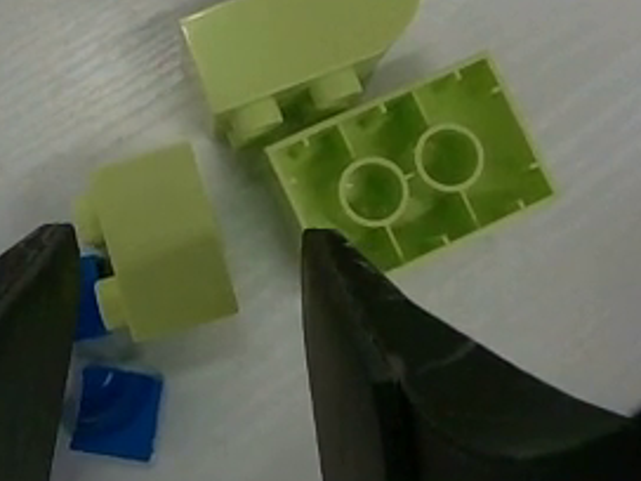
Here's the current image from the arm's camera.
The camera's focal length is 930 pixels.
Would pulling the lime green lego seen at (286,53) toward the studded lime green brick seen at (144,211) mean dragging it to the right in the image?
No
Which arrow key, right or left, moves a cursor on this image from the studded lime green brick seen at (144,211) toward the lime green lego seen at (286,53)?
Right
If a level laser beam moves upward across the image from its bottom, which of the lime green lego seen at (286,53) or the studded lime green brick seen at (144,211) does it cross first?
The studded lime green brick
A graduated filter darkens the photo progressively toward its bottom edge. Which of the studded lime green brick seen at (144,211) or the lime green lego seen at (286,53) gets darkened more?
The studded lime green brick
